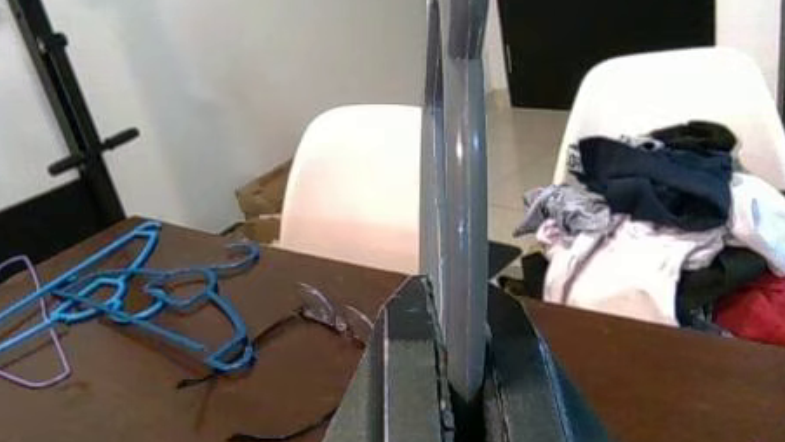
What's the overall length of the garment @ (665, 187)? approximately 18.6 centimeters
From the cloth @ (764, 312), how far is the garment @ (665, 187)? approximately 18.6 centimeters
What's the camera depth reading for the garment @ (665, 187)? approximately 86.3 centimeters
